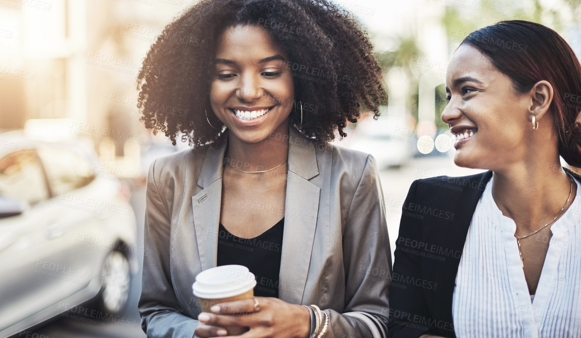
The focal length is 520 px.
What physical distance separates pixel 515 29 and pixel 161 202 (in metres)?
1.58

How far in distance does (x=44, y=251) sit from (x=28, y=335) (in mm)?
887

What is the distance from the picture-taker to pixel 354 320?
203 centimetres

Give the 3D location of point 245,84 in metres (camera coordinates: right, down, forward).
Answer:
(-0.18, -0.34, 2.08)

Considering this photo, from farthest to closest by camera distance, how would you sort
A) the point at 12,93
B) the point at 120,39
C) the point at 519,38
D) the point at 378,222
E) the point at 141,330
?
the point at 120,39
the point at 12,93
the point at 141,330
the point at 378,222
the point at 519,38

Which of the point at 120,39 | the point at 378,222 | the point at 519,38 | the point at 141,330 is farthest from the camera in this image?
the point at 120,39

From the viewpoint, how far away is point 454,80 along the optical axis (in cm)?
186

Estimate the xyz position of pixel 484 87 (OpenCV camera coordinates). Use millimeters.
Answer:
(667, -280, 1775)

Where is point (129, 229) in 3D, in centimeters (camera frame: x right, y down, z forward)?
(-184, 69, 588)

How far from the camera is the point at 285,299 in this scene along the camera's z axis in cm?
204

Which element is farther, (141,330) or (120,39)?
(120,39)

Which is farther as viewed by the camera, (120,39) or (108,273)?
(120,39)

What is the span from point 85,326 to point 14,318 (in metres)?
1.06

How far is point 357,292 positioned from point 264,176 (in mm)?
648

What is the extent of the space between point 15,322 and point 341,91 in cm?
342

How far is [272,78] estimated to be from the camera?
2141 millimetres

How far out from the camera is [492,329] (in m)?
1.78

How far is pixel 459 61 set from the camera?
1.86 m

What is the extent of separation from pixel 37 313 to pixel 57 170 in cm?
143

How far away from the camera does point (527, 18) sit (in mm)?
5412

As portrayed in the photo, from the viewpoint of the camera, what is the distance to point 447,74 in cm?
192

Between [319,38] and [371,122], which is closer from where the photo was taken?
[319,38]

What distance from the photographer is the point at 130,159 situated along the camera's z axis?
1827 centimetres
